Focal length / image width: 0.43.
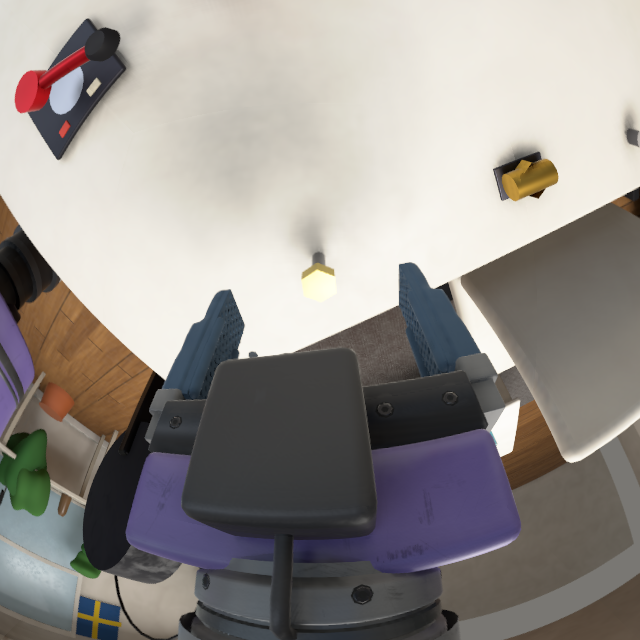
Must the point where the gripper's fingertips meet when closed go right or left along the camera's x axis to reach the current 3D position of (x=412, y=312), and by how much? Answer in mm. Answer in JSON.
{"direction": "right", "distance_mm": 47}

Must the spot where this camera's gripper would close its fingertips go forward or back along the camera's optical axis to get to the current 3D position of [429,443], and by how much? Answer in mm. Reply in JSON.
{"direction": "back", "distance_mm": 101}

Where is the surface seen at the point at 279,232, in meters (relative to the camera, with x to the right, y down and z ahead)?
(-0.030, -0.064, 0.194)

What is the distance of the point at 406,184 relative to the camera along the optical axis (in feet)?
0.562

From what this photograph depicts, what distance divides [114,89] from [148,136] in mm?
55

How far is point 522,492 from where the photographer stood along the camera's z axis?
4025 mm

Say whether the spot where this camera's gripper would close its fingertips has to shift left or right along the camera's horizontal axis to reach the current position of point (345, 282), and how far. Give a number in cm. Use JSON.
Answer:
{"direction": "right", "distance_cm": 2.3}

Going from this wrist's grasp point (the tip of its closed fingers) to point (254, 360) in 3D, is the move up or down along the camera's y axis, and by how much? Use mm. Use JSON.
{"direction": "down", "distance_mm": 22}

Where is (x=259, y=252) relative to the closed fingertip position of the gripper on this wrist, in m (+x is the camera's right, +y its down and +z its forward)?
(-0.044, -0.038, 0.046)

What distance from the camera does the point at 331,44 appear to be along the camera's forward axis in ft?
0.363

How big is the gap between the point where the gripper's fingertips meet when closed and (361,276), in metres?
0.073

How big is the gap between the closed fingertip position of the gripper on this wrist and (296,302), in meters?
0.078

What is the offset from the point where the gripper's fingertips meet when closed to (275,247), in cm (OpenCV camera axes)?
(-3.1, -4.1, 4.4)

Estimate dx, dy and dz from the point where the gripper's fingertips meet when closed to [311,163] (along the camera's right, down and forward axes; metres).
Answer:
(-0.004, -0.090, 0.006)

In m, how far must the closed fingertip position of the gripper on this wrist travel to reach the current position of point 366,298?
0.085

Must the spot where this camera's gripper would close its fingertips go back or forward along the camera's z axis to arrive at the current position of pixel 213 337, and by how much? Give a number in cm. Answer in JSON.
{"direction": "back", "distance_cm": 3.7}

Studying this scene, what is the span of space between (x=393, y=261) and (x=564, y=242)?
1.492ft

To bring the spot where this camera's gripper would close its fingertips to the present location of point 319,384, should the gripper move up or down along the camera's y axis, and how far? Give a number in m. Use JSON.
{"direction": "down", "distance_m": 0.026}

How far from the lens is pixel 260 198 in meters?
0.178

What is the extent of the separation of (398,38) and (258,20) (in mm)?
89
